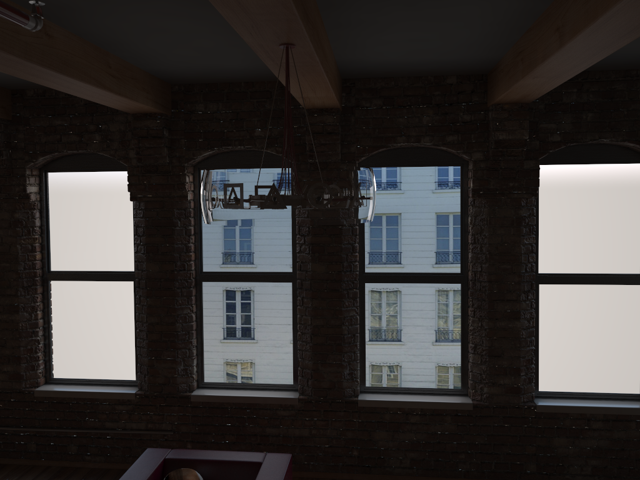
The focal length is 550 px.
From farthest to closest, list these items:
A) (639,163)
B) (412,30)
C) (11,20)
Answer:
1. (639,163)
2. (412,30)
3. (11,20)

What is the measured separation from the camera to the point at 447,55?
12.6ft

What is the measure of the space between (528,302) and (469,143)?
141 cm

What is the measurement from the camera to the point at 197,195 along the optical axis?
4.96 metres

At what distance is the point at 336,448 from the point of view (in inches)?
187

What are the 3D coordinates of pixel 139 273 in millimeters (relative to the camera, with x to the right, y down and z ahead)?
(-1604, 525, 4926)

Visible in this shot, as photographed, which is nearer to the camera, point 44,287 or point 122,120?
point 122,120

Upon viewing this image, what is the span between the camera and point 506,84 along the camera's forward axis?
3794mm

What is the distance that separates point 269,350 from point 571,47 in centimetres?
349

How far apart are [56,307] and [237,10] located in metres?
4.11

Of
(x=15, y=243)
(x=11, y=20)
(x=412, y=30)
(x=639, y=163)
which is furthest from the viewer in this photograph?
(x=15, y=243)

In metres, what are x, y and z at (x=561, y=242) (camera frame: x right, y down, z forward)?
(2.04, 0.23, 4.67)

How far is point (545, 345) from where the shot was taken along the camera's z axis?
15.4 ft

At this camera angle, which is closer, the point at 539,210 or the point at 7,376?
the point at 539,210

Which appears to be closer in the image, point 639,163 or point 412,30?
point 412,30

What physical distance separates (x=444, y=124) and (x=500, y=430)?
258 centimetres

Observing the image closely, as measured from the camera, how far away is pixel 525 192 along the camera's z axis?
14.8 feet

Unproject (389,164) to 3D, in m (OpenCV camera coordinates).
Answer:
(0.59, -0.43, 4.77)

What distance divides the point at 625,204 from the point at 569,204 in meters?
0.45

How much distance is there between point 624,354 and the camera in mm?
4631

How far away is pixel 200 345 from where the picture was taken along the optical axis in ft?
16.4

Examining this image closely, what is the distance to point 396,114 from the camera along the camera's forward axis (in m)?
4.55

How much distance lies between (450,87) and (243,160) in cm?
187
